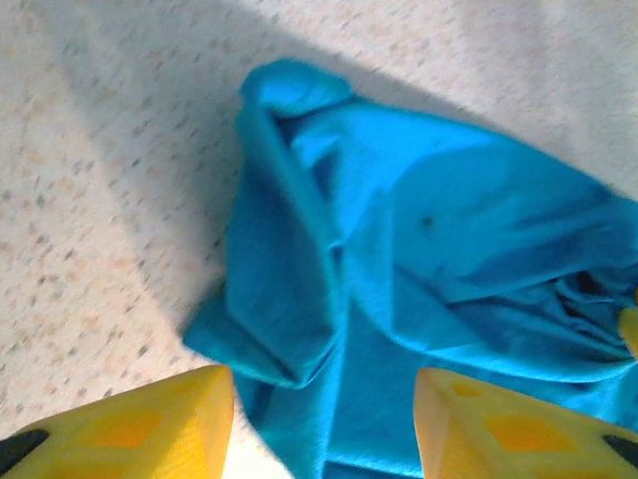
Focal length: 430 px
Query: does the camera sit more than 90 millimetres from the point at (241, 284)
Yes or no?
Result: yes
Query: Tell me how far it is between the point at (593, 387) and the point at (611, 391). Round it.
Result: 3 centimetres
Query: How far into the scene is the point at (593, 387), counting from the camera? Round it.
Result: 28 centimetres
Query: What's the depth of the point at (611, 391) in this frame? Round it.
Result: 30 centimetres
